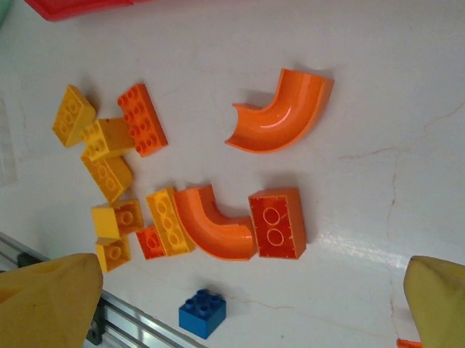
The answer for where the yellow-orange bricks is vertically in the image relative to the square orange brick at <275, 223> is up.
For the curved orange brick at <278, 113> and the loose blue brick at <202, 313>, the object farther from the fingertips of the gripper is the loose blue brick.
If the yellow-orange bricks were picked up and set down at the curved orange brick at <278, 113>, it would have traveled across the image to the right.
In this photo, the way the square orange brick at <275, 223> must go, left or right, to reach the loose blue brick at <202, 313> is left.
